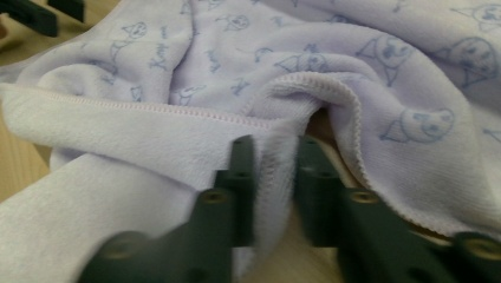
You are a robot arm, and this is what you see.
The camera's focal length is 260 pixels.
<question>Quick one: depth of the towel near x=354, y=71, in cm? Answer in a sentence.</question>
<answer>The distance between the lens and the towel near x=354, y=71 is 12.5 centimetres.</answer>
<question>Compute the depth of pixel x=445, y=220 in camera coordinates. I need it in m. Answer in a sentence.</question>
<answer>Pixel x=445, y=220 is at a depth of 0.090 metres.</answer>
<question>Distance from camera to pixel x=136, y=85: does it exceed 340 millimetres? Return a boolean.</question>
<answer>false</answer>
